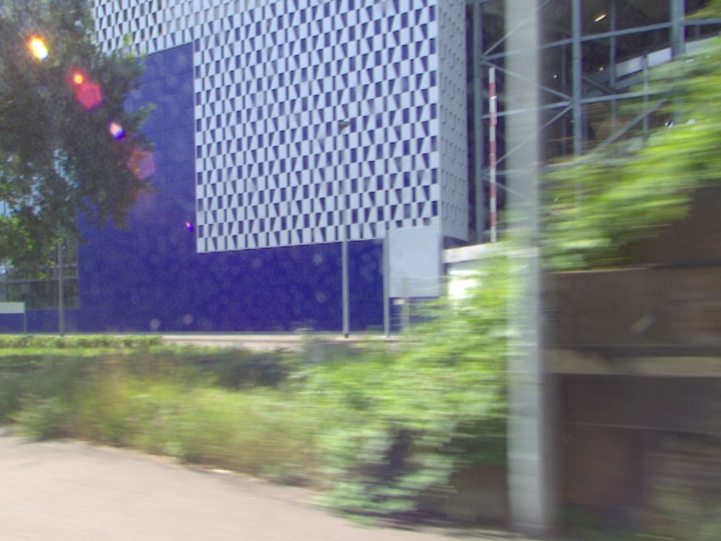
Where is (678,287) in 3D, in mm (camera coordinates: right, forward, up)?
(1751, 4239, -104)

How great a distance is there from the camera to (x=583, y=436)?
4270mm

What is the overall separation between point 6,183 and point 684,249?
22.2 m

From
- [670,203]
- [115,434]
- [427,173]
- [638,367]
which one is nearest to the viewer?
[670,203]

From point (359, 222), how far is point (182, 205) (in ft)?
39.2

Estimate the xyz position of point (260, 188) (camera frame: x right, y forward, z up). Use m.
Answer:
(-5.75, 39.67, 4.44)

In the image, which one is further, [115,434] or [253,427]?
[115,434]

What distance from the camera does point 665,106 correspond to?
4.12 meters

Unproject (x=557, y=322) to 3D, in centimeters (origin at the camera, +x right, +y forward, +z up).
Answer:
(117, 448, -31)

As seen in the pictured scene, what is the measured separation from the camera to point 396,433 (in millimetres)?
4703

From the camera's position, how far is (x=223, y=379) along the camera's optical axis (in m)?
9.94

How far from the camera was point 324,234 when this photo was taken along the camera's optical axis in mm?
37953

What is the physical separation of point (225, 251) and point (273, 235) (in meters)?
3.37

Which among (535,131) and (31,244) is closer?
(535,131)

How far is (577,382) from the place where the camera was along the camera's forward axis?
4314 mm

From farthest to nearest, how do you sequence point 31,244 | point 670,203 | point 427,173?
1. point 427,173
2. point 31,244
3. point 670,203

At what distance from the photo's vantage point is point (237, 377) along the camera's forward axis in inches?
392

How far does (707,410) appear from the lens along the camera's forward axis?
4.06 metres

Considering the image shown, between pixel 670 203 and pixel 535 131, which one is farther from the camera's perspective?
pixel 535 131

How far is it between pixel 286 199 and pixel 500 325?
1341 inches

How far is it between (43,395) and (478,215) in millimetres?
33506

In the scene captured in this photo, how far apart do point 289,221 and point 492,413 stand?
114ft

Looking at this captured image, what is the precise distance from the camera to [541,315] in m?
4.25
